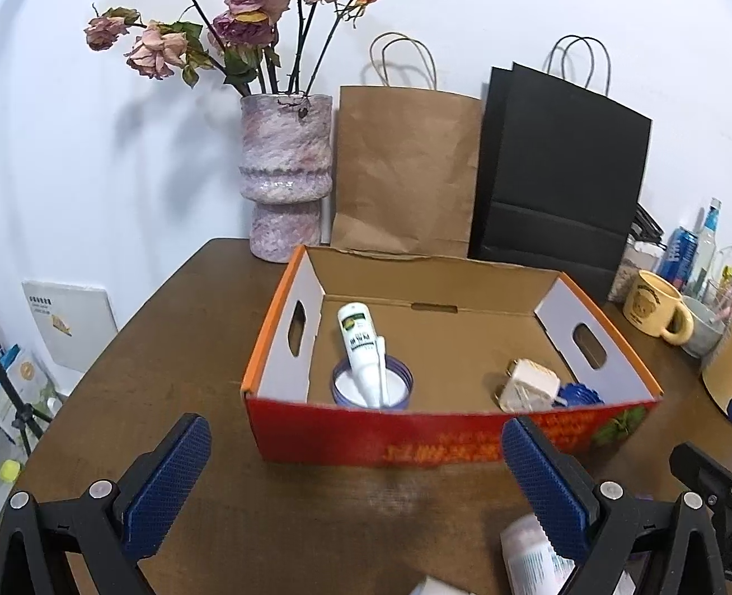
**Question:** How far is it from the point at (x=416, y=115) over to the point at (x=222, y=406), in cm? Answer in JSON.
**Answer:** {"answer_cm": 42.1}

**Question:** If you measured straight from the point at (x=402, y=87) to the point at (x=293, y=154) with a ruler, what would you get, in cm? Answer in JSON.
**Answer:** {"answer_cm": 18.0}

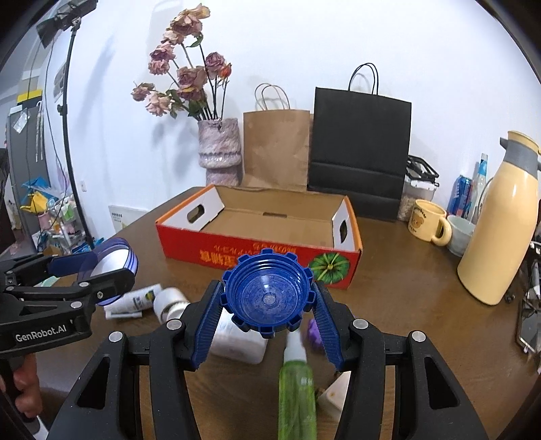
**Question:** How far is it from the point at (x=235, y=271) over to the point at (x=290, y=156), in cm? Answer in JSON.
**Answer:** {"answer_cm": 48.8}

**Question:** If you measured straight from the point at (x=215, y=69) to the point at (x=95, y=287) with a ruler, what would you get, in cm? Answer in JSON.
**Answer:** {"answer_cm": 49.8}

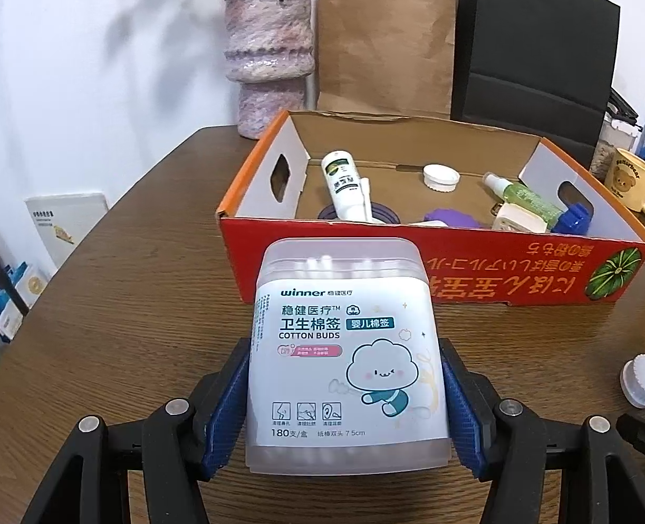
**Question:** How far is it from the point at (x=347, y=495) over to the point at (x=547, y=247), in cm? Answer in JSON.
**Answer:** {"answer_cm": 17.8}

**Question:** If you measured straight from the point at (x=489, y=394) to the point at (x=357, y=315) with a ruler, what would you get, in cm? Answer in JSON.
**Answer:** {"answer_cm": 4.7}

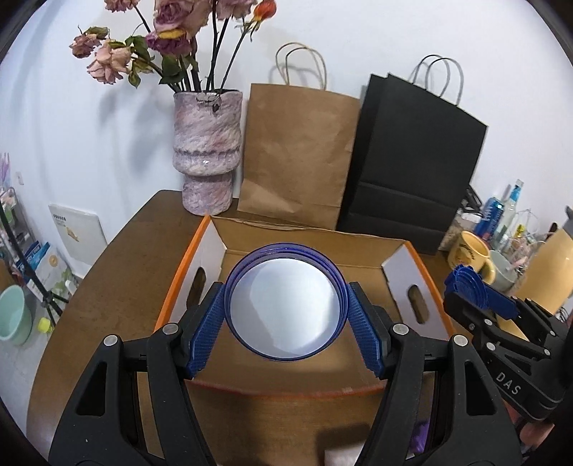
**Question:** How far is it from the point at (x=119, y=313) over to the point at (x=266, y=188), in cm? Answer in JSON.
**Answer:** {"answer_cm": 34.0}

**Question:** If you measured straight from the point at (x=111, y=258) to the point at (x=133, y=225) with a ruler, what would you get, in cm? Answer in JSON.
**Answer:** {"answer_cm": 9.5}

